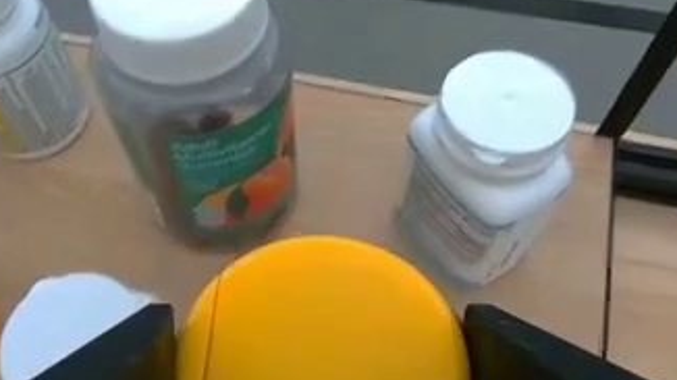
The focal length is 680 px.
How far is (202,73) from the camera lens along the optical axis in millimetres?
190

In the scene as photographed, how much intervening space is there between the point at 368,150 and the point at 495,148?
4.13 inches

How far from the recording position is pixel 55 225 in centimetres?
27.7

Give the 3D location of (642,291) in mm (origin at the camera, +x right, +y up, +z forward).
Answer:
(135, -46, 317)

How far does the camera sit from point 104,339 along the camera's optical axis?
0.283 feet

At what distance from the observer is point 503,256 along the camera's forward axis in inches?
9.69

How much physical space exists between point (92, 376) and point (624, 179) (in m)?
0.308

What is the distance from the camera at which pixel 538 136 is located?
0.202m

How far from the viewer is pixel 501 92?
0.209m

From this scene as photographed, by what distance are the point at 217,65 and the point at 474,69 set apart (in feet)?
0.259

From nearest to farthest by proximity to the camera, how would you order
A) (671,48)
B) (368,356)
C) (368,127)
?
(368,356) < (671,48) < (368,127)

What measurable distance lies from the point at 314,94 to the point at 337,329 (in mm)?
228

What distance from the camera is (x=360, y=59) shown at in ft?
4.913

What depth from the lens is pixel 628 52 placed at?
1.507 meters

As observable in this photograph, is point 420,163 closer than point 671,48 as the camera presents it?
Yes

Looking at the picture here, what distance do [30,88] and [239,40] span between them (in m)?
0.119

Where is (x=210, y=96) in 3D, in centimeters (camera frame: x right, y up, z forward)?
(-3.8, 2.7, 19.6)

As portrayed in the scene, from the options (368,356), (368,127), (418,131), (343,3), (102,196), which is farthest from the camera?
(343,3)

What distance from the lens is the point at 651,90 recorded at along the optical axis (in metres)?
0.275

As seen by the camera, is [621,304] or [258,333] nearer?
[258,333]

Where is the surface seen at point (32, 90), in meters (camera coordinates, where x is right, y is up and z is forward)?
(-0.124, 0.040, 0.262)

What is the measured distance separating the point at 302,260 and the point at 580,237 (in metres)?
0.205

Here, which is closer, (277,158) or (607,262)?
(277,158)
